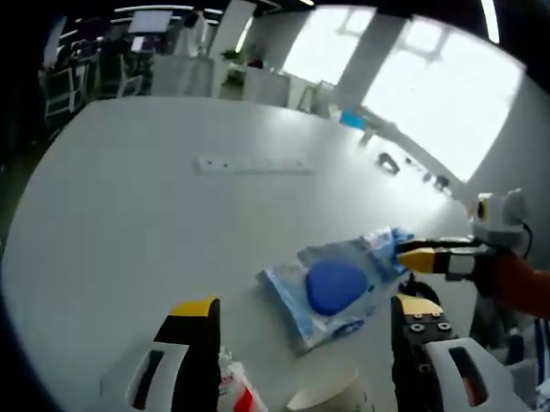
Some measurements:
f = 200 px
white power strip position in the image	column 253, row 166
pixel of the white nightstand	Can't see any white nightstand
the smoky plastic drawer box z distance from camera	Not found
